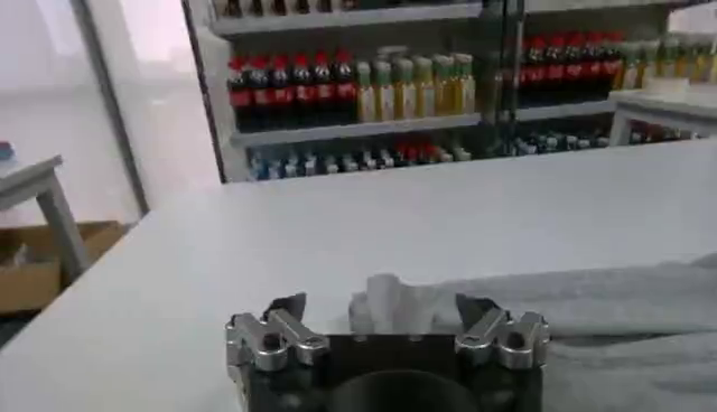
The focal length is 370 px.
Input: Which one is more distant from the lens: the spot at pixel (150, 303) or the spot at pixel (139, 391)?
Output: the spot at pixel (150, 303)
Input: Looking at this photo, what's the depth of the spot at pixel (323, 128), in m?
Output: 1.277 meters
Input: How far off is the spot at pixel (241, 127) from whoever took this picture, in m?
Output: 1.298 meters
